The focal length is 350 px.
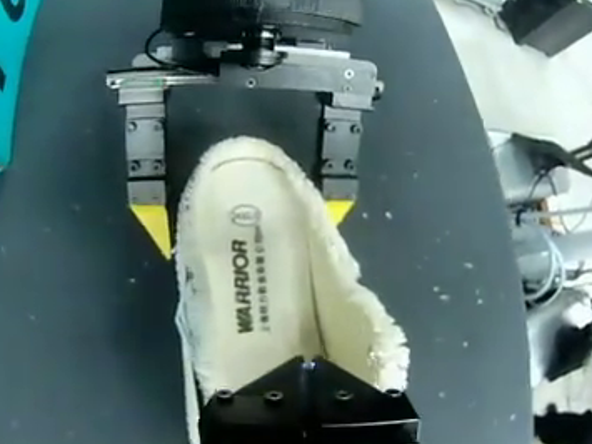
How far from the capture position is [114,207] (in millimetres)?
199

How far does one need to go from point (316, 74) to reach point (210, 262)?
10.8cm

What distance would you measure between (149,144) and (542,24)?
7.141ft

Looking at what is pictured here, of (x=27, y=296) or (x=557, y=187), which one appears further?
(x=557, y=187)

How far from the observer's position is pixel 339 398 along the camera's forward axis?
0.265ft

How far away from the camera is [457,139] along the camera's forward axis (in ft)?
0.981

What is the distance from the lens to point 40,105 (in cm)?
19.3

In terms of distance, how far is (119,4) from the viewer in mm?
225

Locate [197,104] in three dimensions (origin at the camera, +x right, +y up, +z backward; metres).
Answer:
(-0.068, 0.082, -0.229)

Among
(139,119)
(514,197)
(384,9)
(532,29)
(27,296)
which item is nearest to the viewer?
(139,119)

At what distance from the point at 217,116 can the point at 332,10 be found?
0.449 ft

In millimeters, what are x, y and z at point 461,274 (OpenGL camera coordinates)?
(136, -43, -267)

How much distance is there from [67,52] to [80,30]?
23mm

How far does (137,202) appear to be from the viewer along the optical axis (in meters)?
0.163

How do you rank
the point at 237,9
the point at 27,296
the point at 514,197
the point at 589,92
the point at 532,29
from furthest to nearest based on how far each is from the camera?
the point at 589,92
the point at 532,29
the point at 514,197
the point at 27,296
the point at 237,9

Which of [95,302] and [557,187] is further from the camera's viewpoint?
[557,187]

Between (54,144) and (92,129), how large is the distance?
0.030 metres

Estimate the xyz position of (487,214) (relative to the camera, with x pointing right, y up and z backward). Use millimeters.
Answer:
(177, 8, -292)

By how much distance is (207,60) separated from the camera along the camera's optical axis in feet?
0.490

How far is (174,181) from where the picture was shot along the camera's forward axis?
214 millimetres

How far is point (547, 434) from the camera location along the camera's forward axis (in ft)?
2.697

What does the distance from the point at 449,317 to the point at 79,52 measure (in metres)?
0.355

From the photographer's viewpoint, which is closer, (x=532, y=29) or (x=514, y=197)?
(x=514, y=197)
